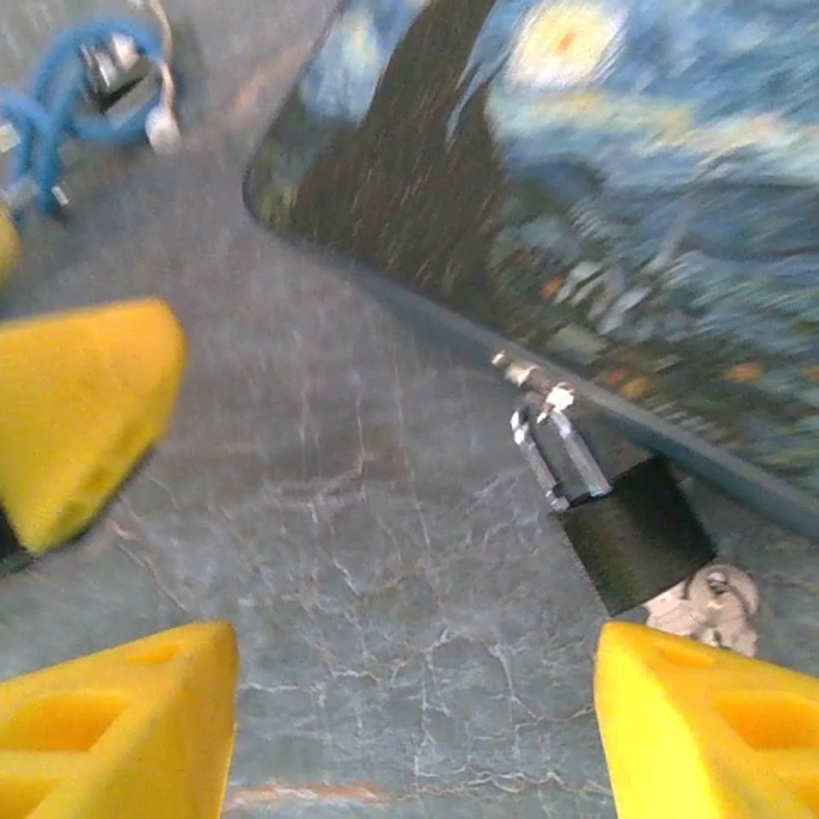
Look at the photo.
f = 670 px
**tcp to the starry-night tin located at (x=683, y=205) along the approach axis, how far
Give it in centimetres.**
Approx. 5.0 cm.

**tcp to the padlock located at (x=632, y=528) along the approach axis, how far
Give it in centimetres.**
Approx. 6.2 cm.

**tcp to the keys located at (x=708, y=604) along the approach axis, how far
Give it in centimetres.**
Approx. 5.7 cm.

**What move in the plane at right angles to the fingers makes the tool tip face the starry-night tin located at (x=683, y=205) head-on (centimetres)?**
Right by 4.6 cm, up by 5.3 cm.

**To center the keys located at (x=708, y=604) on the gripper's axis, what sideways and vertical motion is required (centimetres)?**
Right by 7.2 cm, down by 4.4 cm.

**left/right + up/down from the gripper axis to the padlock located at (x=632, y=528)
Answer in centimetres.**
Right by 5.1 cm, down by 2.4 cm.

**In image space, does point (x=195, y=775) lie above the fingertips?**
No.

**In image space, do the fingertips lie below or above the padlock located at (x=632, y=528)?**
Below.

